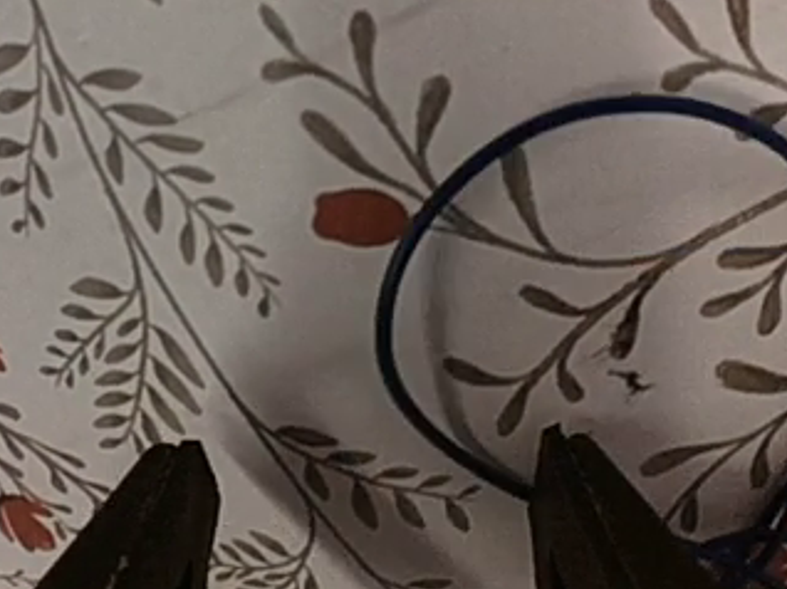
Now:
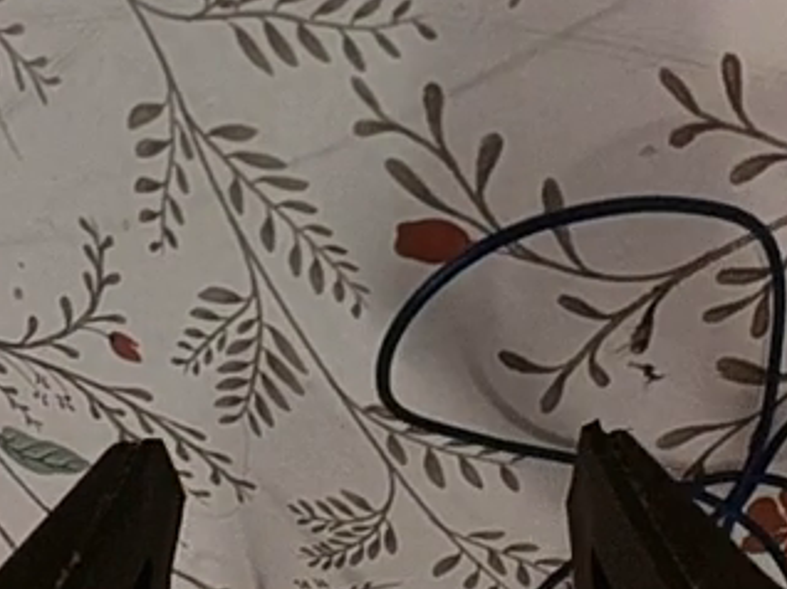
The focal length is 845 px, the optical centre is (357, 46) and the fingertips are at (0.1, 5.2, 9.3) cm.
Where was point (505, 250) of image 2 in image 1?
[453, 227]
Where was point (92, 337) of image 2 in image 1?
out of view
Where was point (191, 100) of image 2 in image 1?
[62, 38]
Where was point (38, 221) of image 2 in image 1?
out of view
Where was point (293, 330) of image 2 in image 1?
[185, 332]
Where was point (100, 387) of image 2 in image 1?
out of view
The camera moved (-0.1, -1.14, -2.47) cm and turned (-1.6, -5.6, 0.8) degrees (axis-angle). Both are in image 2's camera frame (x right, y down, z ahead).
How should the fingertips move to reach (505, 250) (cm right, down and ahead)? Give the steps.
Match in image 1: (453, 227)
Lens distortion: small
With the camera's turn undone = (453, 227) rotated by (1.6, 5.6, -0.8) degrees = (539, 203)
Parallax in y = 203 − 250 = -47 px
Pixels from centre = 203 − 46 = 157 px
Depth = (focal length × move down − pixels from centre × move ahead) / parallax = (845 × (-1.14) − 157 × (-2.47)) / (-47) = (-963.3 − (-387.79)) / (-47) = -575.51 / (-47) = 12.2 cm
Right of the camera = (x − centre x) × depth / focal length = (505 − 357) × 12.2 / 845 = 2.1 cm
Down from the camera = (y − centre y) × depth / focal length = (250 − 46) × 12.2 / 845 = 2.9 cm
From the fingertips = (right, down, depth) − fingertips = (2.1, 2.9, 12.2) − (0.1, 5.2, 9.3) = (2.0, -2.3, 2.9) cm
Is that point where the fingertips would close? no
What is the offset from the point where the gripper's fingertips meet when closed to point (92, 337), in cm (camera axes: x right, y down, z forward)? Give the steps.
Match in image 1: out of view, so can't triangulate
Depth by eye ≈ 14.0 cm
Right of the camera ≈ -4.7 cm
Down from the camera ≈ 5.2 cm
From the fingertips = (right, down, depth) − fingertips = (-4.7, 5.2, 14.0) − (0.1, 5.2, 9.3) = (-4.8, 0.0, 4.7) cm
Is that point where the fingertips would close? no
